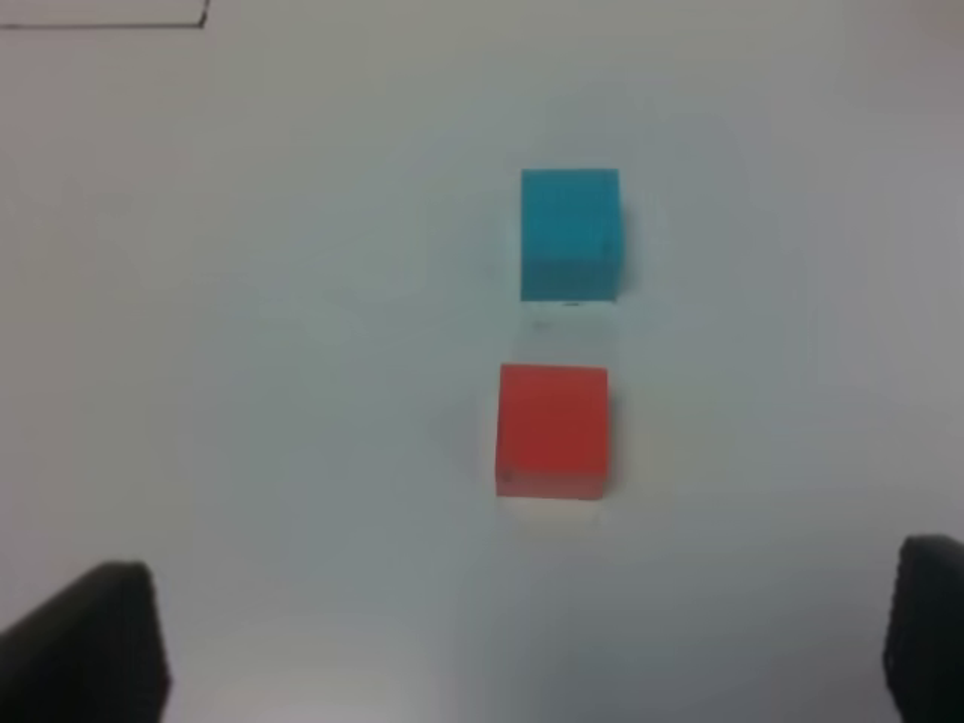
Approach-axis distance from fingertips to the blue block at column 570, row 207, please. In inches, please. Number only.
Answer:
9.9
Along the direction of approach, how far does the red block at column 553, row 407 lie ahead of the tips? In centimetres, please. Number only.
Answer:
19.4
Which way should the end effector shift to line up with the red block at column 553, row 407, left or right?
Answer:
right
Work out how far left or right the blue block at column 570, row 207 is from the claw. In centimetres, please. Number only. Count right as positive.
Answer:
+3.2
